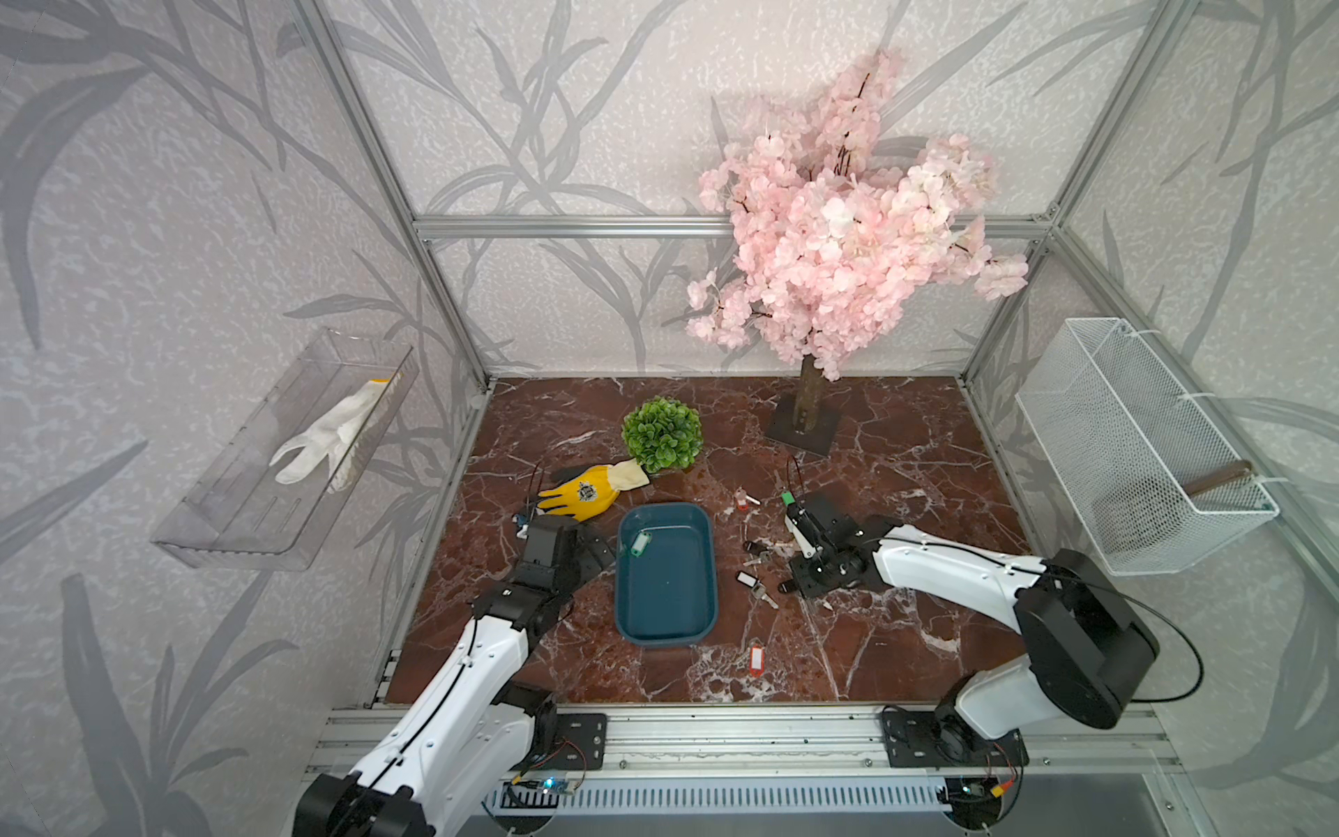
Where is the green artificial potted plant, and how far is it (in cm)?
(663, 433), 95.3 cm
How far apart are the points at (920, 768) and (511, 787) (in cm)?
57.1
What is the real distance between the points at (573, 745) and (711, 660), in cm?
23.4
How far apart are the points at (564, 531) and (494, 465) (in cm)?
48.9
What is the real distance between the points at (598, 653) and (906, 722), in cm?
48.3
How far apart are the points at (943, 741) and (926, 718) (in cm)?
9.5
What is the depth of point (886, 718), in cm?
75.8
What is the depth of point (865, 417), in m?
1.158
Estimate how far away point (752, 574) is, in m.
0.918
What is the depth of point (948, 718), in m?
0.664
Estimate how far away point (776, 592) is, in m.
0.897
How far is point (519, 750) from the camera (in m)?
0.624
